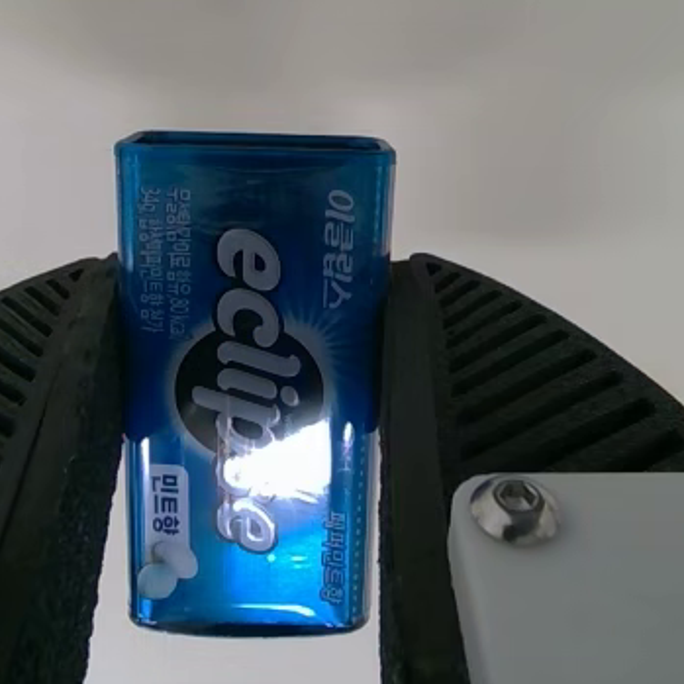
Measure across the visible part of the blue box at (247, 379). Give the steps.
Physical size ≈ 7.2 cm
Edge pixels: (240, 634), (255, 137)
Apparent size = √((255 − 240)² + (634 − 137)²) = 497 px
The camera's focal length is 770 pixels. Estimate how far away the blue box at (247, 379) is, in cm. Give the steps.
Depth = focal length × physical size / apparent size = 770 × 7.2 / 497 = 11.2 cm
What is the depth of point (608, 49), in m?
0.190
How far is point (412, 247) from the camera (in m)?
0.200
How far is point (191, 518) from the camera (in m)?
0.110
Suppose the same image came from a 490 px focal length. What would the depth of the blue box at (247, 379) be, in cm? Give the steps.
Depth = focal length × physical size / apparent size = 490 × 7.2 / 497 = 7.1 cm
